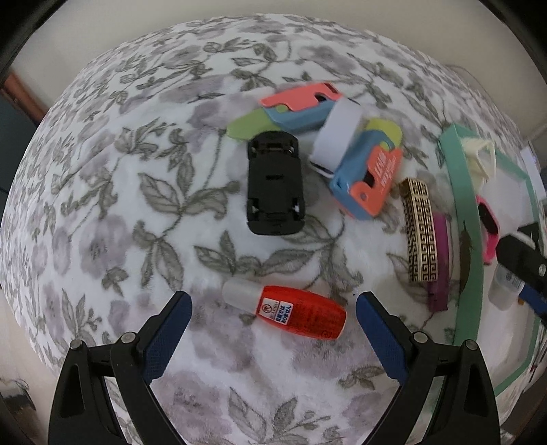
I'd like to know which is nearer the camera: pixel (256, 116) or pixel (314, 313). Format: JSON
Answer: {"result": "pixel (314, 313)"}
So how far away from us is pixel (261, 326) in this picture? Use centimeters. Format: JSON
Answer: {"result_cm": 13.0}
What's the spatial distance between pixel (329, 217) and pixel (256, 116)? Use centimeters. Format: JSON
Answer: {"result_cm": 9.9}
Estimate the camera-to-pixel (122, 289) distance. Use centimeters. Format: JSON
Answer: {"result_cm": 13.5}
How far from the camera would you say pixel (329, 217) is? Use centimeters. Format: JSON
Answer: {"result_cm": 14.5}
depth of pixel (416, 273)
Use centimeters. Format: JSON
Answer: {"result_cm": 12.4}
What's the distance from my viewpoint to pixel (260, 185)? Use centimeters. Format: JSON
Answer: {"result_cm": 12.5}
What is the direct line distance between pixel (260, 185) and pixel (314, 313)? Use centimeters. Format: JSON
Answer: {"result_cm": 8.2}
